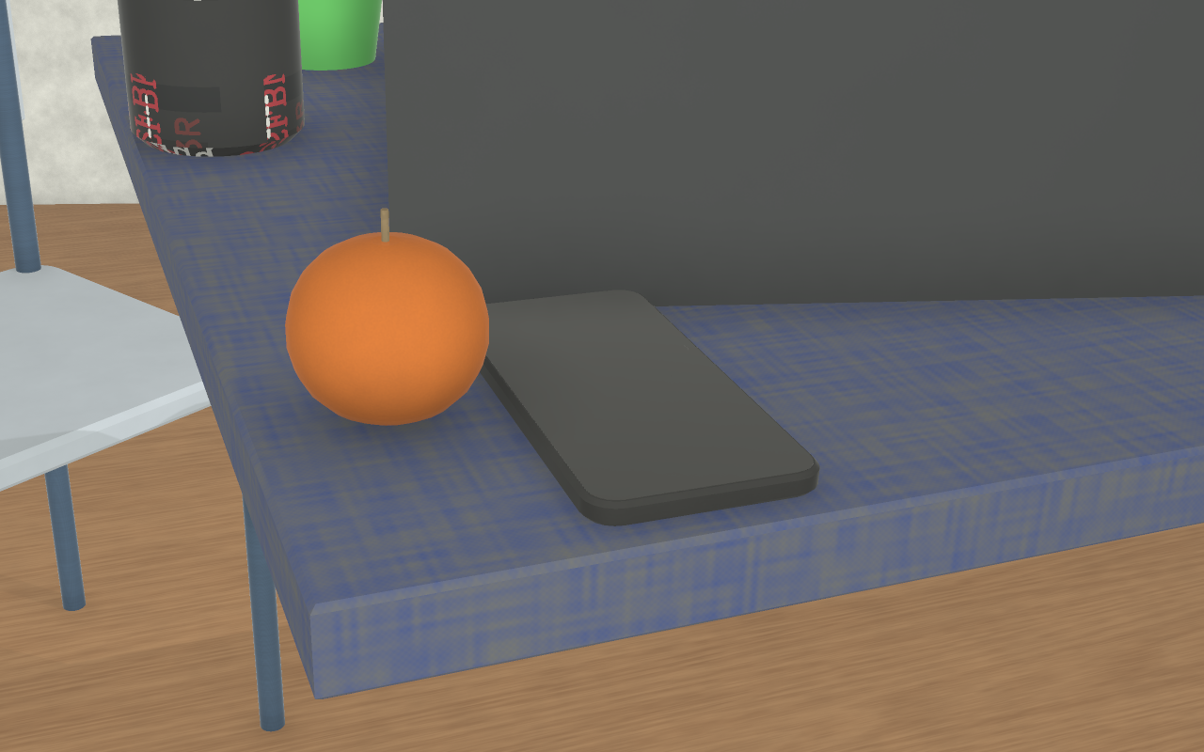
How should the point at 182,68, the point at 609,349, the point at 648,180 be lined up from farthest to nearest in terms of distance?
the point at 182,68
the point at 648,180
the point at 609,349

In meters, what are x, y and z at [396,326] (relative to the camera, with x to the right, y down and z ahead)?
(-0.061, -0.015, 0.449)

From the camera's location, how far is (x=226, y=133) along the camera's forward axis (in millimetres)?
738

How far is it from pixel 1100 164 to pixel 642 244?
0.587ft

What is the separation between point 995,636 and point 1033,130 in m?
1.47

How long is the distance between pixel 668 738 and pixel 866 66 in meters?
1.29

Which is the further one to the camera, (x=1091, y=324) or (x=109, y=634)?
(x=109, y=634)

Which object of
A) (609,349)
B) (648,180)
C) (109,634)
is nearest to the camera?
(609,349)

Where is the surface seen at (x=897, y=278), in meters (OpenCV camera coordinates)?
(0.116, -0.038, 0.592)

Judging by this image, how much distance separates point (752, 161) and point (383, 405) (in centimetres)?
18.4

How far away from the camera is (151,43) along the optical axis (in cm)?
72.2

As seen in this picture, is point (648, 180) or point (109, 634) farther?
point (109, 634)

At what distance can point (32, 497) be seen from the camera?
2.19 metres

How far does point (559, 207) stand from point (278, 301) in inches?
4.47

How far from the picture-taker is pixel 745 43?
545 millimetres

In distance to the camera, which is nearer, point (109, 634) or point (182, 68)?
point (182, 68)

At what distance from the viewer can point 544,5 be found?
0.53 m

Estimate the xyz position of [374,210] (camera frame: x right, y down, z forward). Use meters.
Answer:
(-0.102, -0.074, 0.679)

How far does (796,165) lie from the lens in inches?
22.32

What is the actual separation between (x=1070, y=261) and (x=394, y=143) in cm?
26.8

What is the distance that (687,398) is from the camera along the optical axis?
0.49 meters

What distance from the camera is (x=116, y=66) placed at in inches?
35.90

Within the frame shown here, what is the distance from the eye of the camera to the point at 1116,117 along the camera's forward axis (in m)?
0.57
